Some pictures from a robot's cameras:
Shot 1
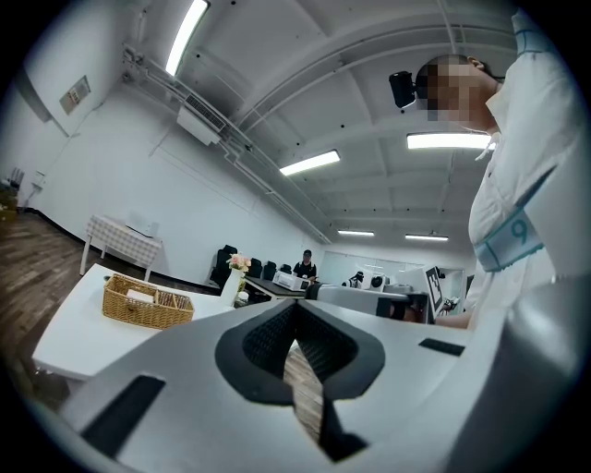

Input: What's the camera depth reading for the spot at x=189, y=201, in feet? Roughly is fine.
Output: 8
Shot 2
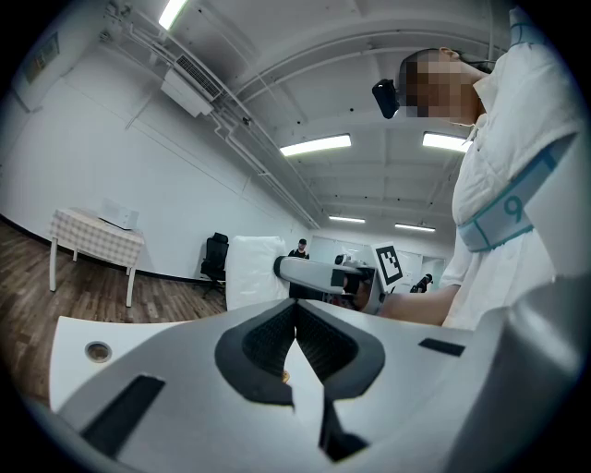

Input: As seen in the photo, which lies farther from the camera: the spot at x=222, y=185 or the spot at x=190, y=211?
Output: spot at x=222, y=185
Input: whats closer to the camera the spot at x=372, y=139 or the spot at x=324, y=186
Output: spot at x=372, y=139
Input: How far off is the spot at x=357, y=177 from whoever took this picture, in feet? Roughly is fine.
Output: 12
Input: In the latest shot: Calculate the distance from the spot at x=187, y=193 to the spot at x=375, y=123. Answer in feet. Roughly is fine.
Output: 12
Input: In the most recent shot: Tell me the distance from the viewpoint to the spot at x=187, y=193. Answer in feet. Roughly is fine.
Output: 7
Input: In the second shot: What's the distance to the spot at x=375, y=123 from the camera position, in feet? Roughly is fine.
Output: 6
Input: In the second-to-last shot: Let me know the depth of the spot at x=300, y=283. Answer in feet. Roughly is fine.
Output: 8
